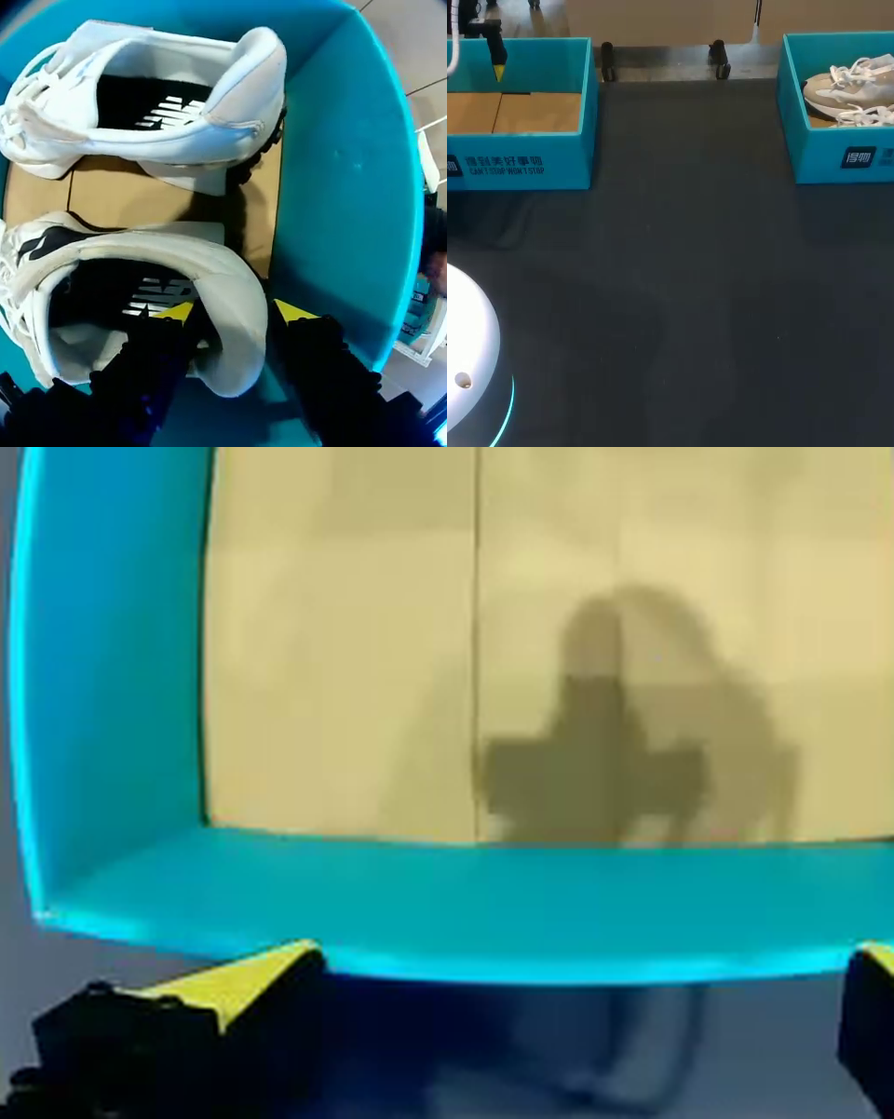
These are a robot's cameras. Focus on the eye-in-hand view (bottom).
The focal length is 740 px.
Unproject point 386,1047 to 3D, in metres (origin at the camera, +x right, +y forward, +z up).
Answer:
(-0.037, 0.380, -0.143)

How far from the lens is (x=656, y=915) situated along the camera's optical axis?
0.243m

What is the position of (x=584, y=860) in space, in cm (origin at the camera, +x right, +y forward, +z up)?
(5.9, 32.0, -3.5)

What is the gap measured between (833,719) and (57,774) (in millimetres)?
337

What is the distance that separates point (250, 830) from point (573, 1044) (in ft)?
0.643

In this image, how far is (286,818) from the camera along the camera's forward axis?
0.366m

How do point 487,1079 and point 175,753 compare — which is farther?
point 487,1079

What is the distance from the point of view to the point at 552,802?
0.339 meters

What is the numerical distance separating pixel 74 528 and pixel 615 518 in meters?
0.238

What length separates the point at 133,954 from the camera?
1.326 feet

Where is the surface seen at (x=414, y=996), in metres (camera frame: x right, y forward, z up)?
(-0.020, 0.372, -0.111)

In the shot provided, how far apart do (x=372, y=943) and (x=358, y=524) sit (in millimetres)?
205

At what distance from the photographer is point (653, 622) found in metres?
0.319

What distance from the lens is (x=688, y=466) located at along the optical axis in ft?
0.999

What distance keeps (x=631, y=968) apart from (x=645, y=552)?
7.76 inches

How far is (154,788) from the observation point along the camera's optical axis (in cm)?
32.6

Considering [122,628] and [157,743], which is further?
[157,743]

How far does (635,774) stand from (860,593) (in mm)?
140

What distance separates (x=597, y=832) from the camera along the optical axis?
0.338 meters

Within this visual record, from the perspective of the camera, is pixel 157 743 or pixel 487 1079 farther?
pixel 487 1079

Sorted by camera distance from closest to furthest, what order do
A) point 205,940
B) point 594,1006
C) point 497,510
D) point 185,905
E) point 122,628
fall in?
point 205,940 < point 185,905 < point 122,628 < point 497,510 < point 594,1006

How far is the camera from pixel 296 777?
1.187 ft

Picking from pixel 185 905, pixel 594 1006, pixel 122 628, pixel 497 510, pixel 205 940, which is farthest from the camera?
pixel 594 1006
